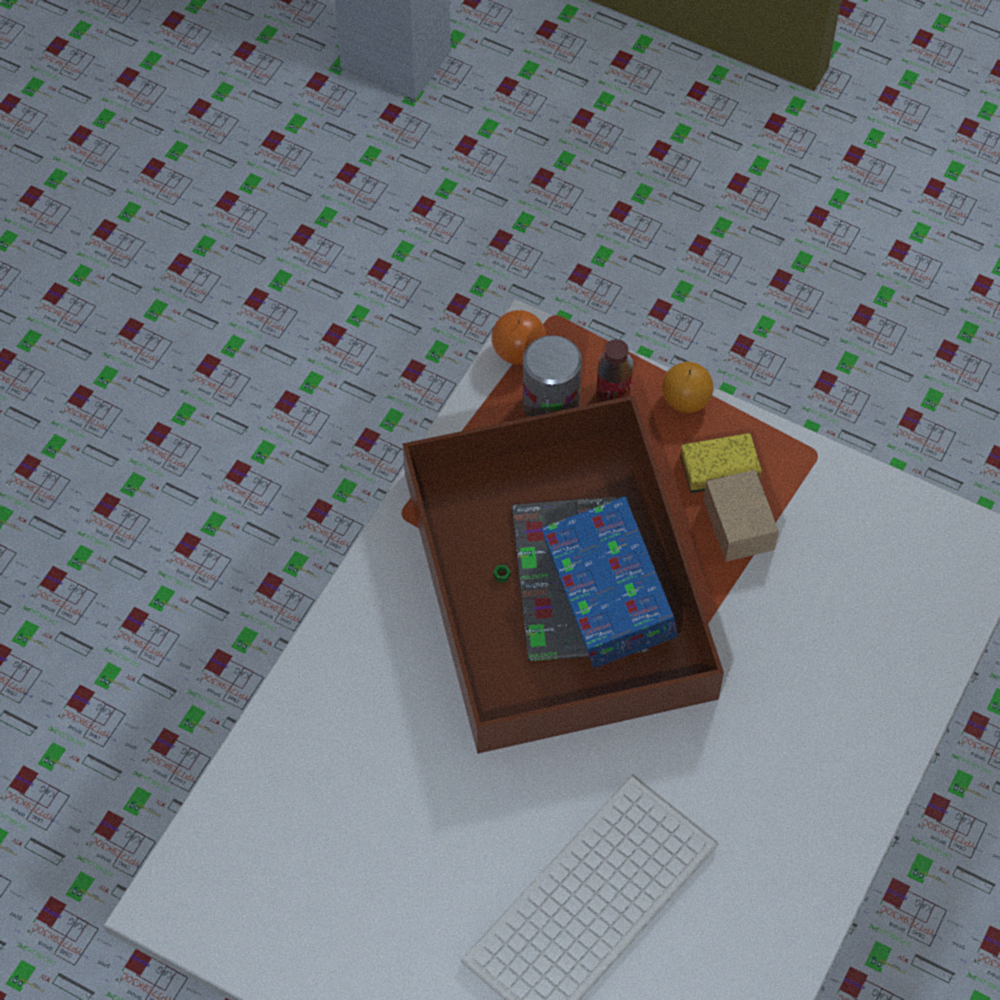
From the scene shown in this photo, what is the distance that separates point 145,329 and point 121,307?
6.8cm

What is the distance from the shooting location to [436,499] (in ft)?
9.537

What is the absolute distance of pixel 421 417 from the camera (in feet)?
13.244

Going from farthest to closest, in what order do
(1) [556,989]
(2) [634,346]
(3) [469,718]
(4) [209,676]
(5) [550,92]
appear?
(5) [550,92] > (2) [634,346] > (4) [209,676] > (3) [469,718] > (1) [556,989]

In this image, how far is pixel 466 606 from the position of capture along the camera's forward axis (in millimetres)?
2830

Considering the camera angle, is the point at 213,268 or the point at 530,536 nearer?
the point at 530,536

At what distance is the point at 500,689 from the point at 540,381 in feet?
1.292

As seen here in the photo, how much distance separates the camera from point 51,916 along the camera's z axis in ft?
11.730

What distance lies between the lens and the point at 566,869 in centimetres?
264.7

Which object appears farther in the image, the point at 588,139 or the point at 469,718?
the point at 588,139

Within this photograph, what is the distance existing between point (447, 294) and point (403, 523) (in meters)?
1.339

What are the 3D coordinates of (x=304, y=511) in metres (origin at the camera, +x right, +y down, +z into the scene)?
(-0.336, 0.020, 3.941)

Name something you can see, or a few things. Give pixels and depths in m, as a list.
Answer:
- box (610, 582): 2.756 m
- sponge (718, 459): 2.910 m

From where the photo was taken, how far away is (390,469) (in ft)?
13.069

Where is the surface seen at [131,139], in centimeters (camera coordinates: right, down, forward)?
(-69.9, -68.4, 435.0)

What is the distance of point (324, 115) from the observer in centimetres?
437.9

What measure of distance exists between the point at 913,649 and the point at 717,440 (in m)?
0.365

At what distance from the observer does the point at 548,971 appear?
8.482ft
